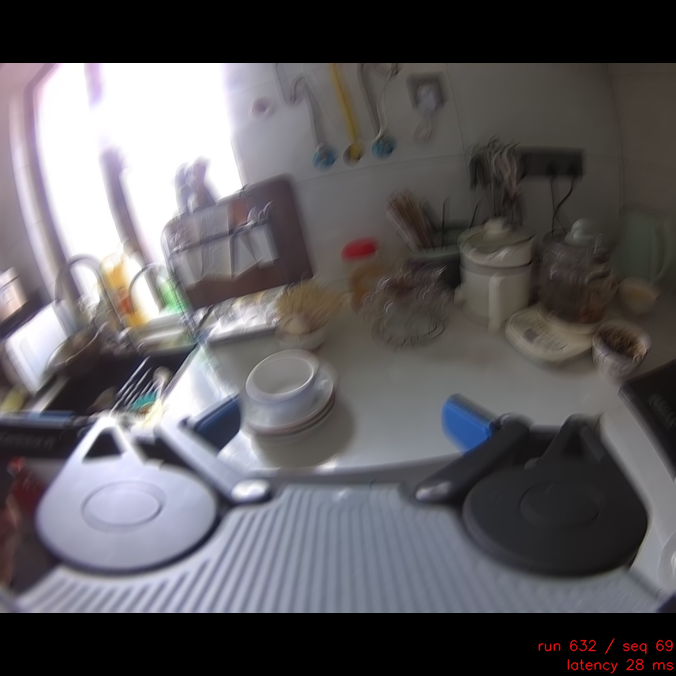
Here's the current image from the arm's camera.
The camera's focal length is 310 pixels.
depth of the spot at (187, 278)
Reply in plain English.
The camera's distance to the spot at (187, 278) comes out to 0.754 m.
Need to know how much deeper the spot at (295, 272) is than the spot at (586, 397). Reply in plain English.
Relative to the spot at (586, 397), the spot at (295, 272) is further back by 0.422 m.
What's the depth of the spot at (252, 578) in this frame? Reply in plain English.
Along the camera's viewing axis, the spot at (252, 578) is 0.034 m out.
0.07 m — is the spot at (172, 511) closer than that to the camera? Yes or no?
Yes.
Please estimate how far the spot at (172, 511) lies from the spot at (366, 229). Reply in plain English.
Measured point to point, the spot at (172, 511) and the spot at (366, 229) are 0.848 m apart.
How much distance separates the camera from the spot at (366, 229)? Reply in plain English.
From the lens, the spot at (366, 229) is about 0.832 m away.
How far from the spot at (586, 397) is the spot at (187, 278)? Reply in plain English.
The estimated distance from the spot at (586, 397) to the spot at (187, 278) is 0.933 m.
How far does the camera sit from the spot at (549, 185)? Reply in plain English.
The spot at (549, 185) has a depth from the camera of 0.713 m.
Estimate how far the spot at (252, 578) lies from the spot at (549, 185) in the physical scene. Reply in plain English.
The distance of the spot at (549, 185) from the spot at (252, 578) is about 1.031 m.
